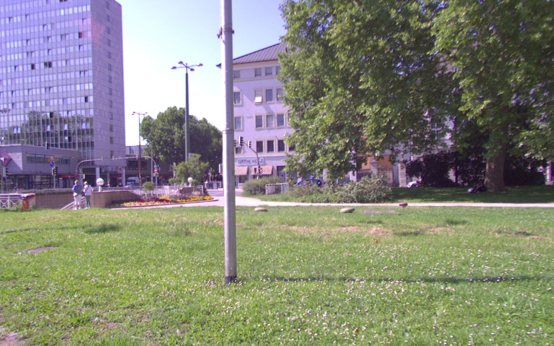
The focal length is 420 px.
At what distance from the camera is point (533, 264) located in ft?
18.4

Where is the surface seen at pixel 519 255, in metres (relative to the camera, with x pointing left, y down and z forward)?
(-3.38, 1.13, 6.19)

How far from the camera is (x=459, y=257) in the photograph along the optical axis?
615cm

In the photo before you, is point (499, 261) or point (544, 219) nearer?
point (499, 261)

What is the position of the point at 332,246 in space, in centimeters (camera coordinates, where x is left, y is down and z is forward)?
(-89, 117, 693)

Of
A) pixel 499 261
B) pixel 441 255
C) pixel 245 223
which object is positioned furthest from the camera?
pixel 245 223

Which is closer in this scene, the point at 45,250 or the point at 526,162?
the point at 45,250

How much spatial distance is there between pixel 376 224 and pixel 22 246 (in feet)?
25.2

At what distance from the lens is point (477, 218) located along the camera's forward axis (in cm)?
1217

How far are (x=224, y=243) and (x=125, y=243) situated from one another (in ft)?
6.05

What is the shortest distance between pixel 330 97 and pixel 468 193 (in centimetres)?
1160

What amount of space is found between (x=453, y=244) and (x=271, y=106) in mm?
55830

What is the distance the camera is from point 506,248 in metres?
6.69

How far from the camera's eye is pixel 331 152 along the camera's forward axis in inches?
1041

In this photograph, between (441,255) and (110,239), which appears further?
(110,239)

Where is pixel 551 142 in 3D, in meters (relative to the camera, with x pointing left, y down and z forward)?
(-11.97, -1.29, 19.61)

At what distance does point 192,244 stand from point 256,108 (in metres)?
56.0

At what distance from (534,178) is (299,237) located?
34.6 metres

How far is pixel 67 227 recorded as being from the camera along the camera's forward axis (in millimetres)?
9959

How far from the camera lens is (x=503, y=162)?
28304mm

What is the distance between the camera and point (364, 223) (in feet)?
31.6

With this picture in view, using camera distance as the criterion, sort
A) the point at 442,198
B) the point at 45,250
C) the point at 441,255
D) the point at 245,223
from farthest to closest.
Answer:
the point at 442,198 → the point at 245,223 → the point at 45,250 → the point at 441,255

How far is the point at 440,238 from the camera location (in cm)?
744
